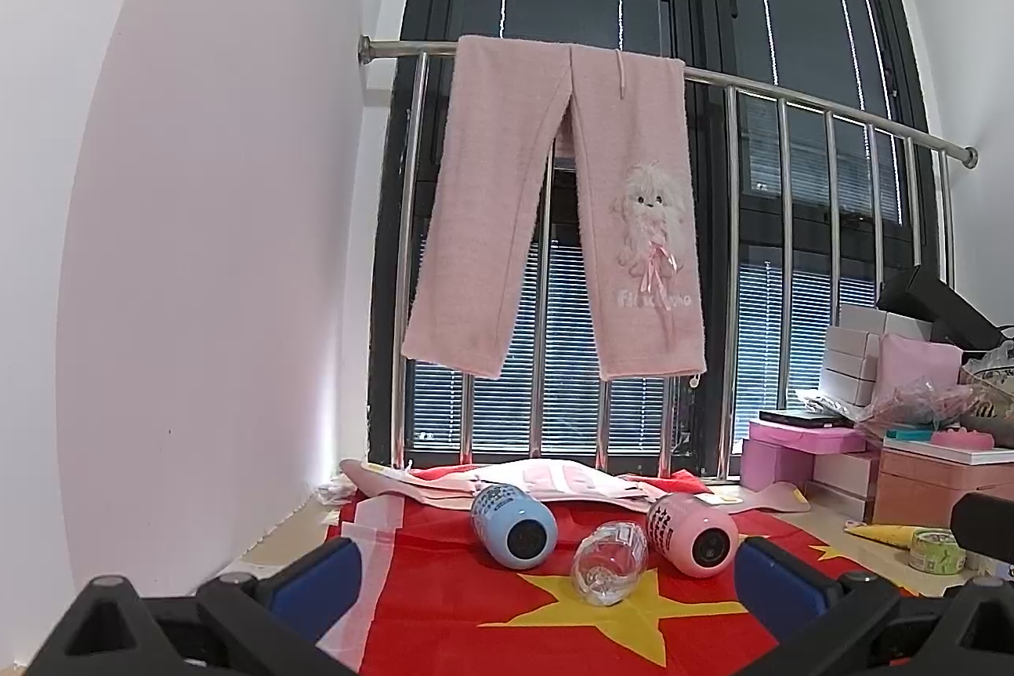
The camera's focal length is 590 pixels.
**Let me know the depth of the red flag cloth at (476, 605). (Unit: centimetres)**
Depth: 51.5 cm.

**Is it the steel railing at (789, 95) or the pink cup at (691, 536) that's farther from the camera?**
the steel railing

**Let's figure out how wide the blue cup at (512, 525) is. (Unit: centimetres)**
Looks like 7.9 cm.

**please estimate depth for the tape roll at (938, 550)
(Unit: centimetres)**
Around 57.4 cm.

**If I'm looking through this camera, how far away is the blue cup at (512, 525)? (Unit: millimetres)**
Depth: 612 mm.

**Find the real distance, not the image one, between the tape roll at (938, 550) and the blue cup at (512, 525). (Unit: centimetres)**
Just about 50.6 cm.

